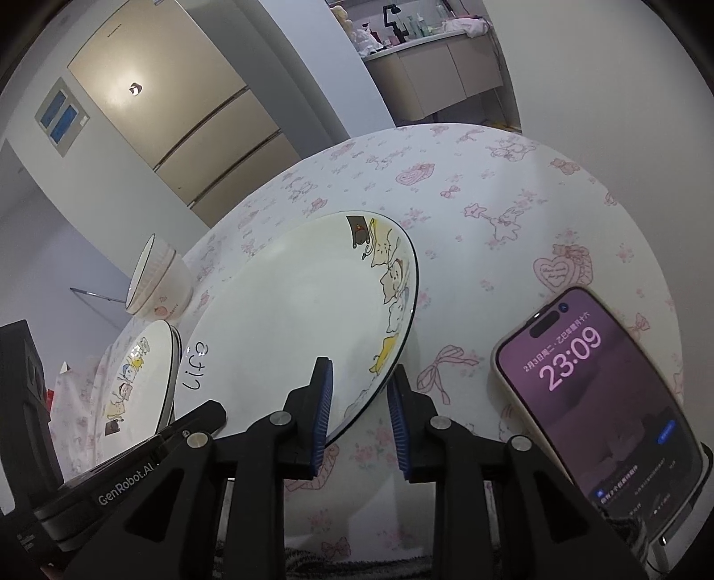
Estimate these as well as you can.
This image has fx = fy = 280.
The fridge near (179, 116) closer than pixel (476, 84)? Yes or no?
Yes.
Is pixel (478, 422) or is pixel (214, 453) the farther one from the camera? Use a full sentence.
Comparing pixel (214, 453) and pixel (478, 422), the more distant object is pixel (478, 422).
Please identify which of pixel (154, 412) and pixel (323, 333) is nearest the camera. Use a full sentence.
In the depth comparison of pixel (154, 412) and pixel (323, 333), the closer one is pixel (323, 333).
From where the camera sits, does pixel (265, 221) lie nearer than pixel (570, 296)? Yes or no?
No.
